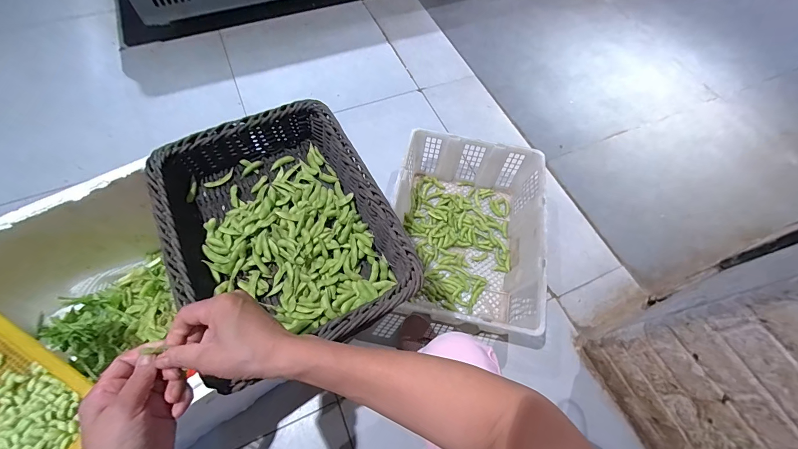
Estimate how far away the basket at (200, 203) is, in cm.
52.1
